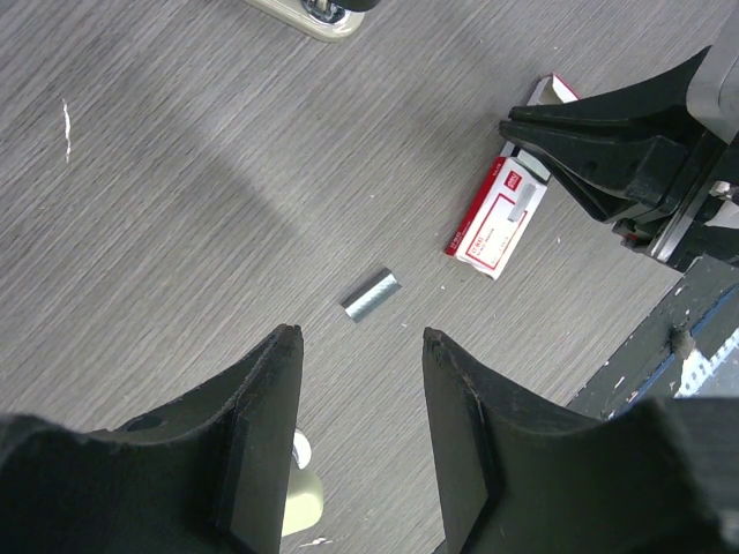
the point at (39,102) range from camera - 7 inches
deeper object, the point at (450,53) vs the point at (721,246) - the point at (450,53)
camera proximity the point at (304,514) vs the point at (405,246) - the point at (304,514)
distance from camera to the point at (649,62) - 12 inches
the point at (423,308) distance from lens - 11 inches
